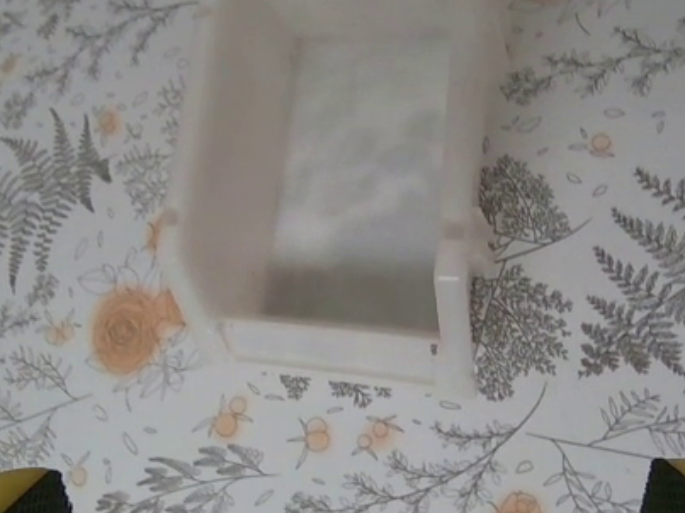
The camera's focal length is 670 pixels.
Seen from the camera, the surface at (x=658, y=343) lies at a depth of 0.265 m.
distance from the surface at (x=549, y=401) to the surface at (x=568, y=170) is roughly 0.100 m
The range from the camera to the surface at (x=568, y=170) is 0.289 m.
